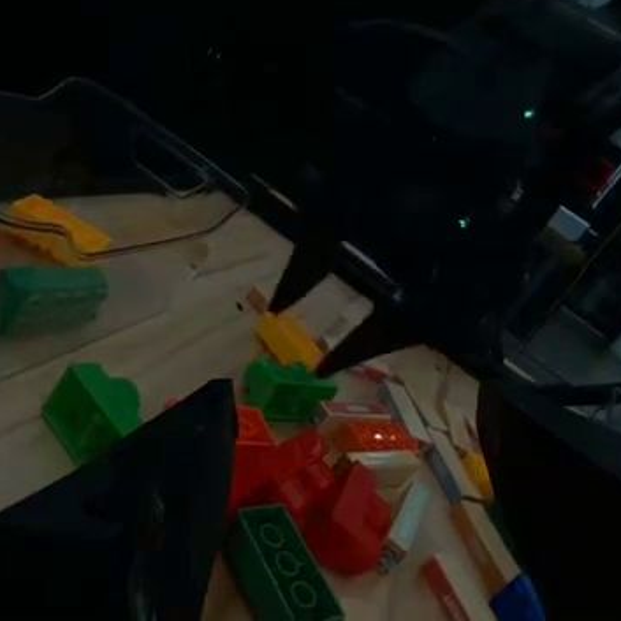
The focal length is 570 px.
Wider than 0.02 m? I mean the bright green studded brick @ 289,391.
Yes

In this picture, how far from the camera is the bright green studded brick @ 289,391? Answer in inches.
16.2 in

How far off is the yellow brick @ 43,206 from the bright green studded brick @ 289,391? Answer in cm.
22.1 cm

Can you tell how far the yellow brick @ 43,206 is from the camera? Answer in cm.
40.8 cm

